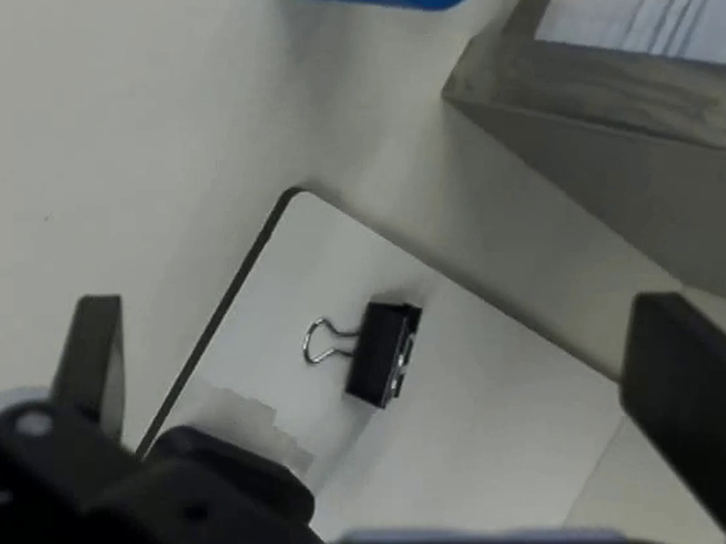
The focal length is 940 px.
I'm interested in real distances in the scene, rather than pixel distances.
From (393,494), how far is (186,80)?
186 millimetres

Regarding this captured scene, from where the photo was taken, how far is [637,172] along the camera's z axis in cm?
29.4

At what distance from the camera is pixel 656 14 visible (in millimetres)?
286

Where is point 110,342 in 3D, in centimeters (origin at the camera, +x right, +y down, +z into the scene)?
(-3.7, 1.1, 13.5)

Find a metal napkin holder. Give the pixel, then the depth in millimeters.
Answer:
(621,112), 266 millimeters

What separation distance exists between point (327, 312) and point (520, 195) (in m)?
0.091

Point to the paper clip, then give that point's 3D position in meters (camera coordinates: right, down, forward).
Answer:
(382, 355), at (0.006, 0.028, 0.332)

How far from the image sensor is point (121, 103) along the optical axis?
25.8cm

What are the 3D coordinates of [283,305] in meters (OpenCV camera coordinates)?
(-0.027, 0.011, 0.312)

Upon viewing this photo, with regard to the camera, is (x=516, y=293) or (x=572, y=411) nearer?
(x=516, y=293)

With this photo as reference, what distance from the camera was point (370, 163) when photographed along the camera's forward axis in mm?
319

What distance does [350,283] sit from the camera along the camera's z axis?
0.326 m

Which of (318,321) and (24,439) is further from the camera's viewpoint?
(318,321)

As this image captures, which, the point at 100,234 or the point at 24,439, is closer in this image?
the point at 24,439

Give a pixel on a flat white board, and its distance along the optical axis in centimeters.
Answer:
(480,438), 39.0 centimeters

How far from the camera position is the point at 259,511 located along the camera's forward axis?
9.3 cm

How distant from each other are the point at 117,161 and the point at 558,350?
0.688 ft

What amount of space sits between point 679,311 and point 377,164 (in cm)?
17.4

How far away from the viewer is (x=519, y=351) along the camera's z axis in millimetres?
386

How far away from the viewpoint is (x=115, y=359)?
0.134m
